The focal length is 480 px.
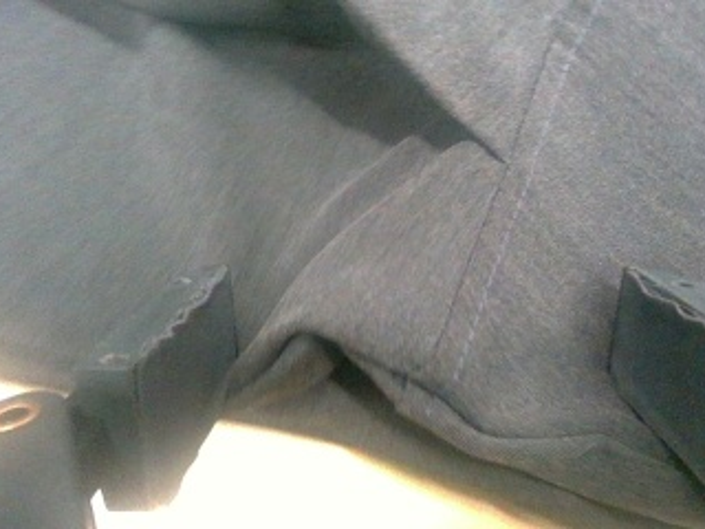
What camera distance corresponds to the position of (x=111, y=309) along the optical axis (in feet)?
0.417

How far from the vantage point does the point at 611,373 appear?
94mm

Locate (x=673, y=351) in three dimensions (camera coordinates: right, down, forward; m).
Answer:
(0.054, 0.015, 0.077)

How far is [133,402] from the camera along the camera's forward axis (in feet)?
0.224

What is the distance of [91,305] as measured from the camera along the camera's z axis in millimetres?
129

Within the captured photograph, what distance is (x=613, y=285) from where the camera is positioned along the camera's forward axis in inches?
3.89

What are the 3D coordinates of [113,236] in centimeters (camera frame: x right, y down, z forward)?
(-6.8, -0.8, 13.9)

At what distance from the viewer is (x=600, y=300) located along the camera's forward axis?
9.8cm

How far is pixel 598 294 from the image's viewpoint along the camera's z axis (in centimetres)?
9.8

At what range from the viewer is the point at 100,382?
6.7 cm

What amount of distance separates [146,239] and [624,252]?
0.403 feet

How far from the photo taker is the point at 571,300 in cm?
9.8

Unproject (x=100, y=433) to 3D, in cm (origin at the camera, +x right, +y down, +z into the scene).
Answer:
(-3.6, 2.4, 6.9)
